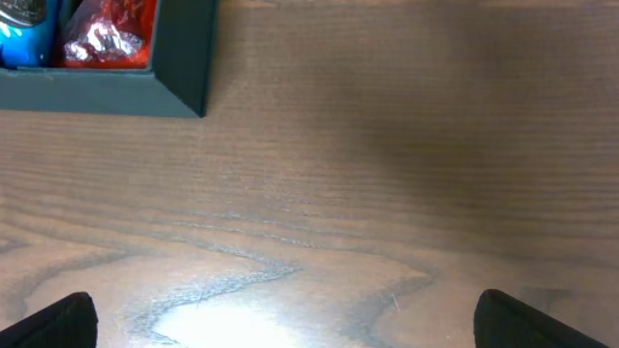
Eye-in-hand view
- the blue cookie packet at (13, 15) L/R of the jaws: Left
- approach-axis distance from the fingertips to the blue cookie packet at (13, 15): 6.4 in
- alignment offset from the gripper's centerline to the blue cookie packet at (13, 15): Left by 5.9 in, up by 2.5 in
